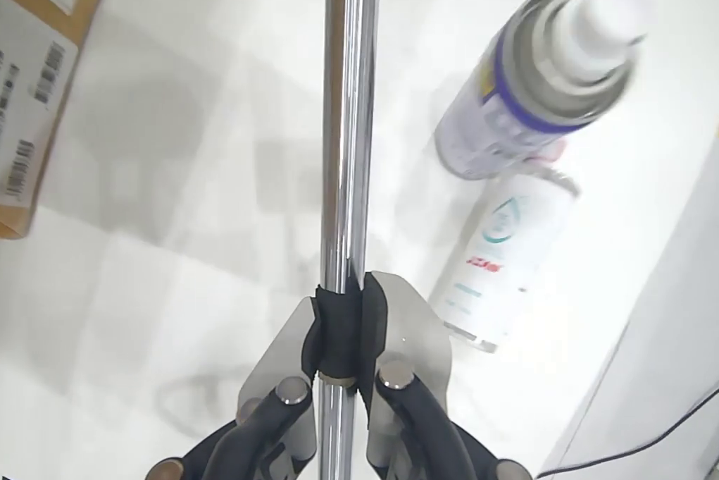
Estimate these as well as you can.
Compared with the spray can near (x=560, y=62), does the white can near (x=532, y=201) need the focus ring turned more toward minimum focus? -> No.
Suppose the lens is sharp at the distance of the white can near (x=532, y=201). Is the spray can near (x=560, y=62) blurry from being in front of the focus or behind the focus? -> In front of the focus.
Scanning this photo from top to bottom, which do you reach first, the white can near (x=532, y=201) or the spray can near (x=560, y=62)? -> The spray can.
